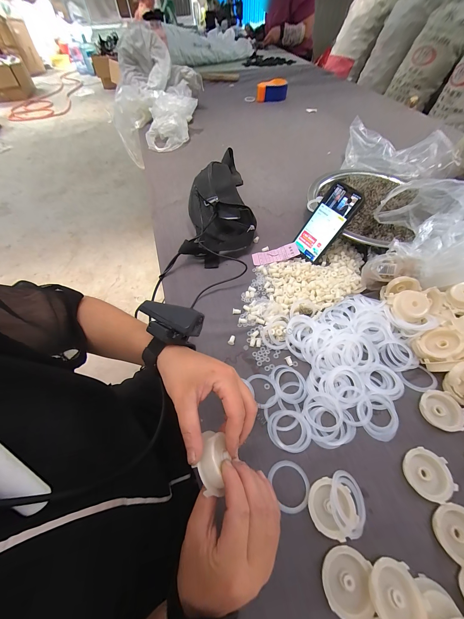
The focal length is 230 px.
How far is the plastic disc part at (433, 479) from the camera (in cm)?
29.3
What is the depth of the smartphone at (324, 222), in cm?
48.7
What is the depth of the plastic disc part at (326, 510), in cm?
27.6
